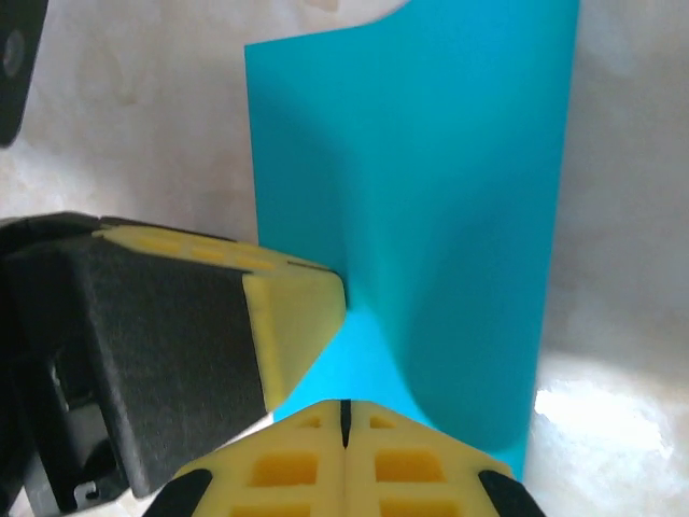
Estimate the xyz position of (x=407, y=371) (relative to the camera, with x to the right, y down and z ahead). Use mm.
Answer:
(19, 32, 126)

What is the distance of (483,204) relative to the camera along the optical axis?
10.4 cm

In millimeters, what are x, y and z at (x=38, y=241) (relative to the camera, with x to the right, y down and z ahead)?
(-73, -5, 100)

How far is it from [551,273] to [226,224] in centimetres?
10.3

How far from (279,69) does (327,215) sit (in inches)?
1.75

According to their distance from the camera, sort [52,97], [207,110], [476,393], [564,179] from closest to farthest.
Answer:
[564,179] < [476,393] < [207,110] < [52,97]

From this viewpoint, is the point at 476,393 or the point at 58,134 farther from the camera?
the point at 58,134

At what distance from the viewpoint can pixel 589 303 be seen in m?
0.099

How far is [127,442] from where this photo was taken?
3.63 inches

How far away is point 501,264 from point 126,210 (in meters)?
0.145

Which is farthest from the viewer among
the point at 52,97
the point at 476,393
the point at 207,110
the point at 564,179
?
the point at 52,97

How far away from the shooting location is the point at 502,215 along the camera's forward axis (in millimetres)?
103

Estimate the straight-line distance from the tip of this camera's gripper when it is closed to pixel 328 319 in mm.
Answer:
35

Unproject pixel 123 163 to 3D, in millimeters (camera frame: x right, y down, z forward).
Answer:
(-87, -39, 165)

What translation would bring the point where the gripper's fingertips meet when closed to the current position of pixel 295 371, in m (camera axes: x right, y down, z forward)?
(-0.013, -0.008, 0.015)

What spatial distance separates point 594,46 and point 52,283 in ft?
0.395

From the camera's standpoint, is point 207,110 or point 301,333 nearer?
point 301,333

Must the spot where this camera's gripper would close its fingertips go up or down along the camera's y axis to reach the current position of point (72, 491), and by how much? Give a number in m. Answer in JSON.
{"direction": "down", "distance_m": 0.017}

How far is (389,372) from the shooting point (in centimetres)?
13.0

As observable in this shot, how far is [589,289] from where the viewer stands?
98 mm

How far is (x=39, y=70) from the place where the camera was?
0.176 m

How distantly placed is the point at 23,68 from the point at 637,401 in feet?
0.551

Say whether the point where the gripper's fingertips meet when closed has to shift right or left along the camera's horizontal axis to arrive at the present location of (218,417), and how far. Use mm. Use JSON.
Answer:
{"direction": "left", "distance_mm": 30}

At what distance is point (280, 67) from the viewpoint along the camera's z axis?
122 millimetres

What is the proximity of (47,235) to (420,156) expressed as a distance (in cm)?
9.5

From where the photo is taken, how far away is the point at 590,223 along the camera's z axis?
0.094 meters

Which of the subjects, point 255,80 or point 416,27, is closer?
point 416,27
